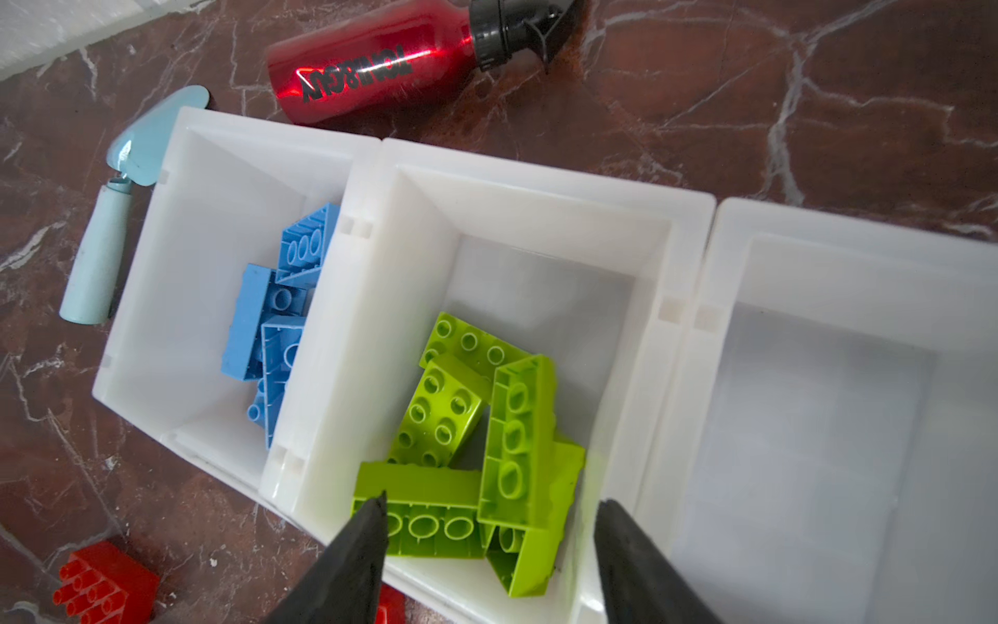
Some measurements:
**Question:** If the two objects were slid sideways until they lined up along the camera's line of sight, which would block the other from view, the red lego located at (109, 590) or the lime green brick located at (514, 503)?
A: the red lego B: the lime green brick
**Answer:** B: the lime green brick

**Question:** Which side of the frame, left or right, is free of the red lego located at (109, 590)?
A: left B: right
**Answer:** B: right

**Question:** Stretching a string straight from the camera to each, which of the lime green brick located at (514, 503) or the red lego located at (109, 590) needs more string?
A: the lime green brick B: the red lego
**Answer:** B: the red lego

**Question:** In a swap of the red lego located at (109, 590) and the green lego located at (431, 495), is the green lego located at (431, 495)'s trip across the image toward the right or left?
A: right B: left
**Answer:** B: left

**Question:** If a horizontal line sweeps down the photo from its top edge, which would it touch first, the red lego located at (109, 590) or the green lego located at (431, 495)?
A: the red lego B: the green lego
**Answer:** B: the green lego

